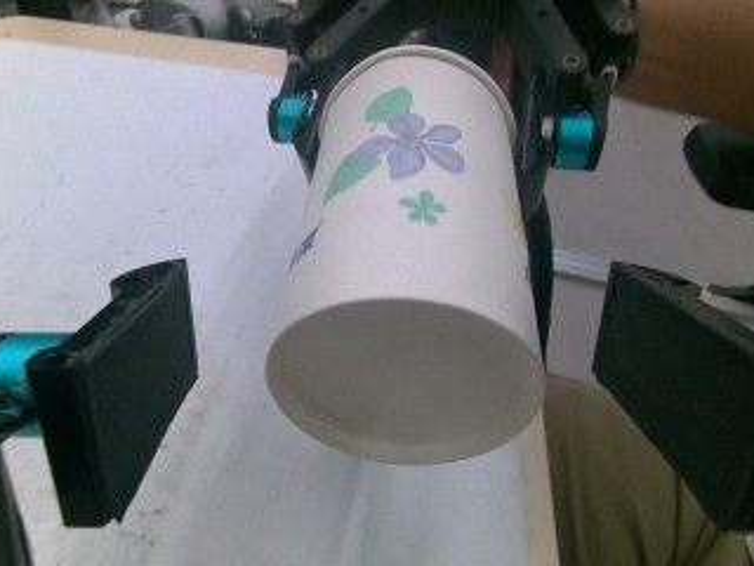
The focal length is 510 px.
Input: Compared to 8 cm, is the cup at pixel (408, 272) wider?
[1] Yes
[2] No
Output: [2] No
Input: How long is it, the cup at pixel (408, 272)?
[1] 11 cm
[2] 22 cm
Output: [1] 11 cm
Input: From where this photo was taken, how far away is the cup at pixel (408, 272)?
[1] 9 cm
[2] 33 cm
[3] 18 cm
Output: [1] 9 cm
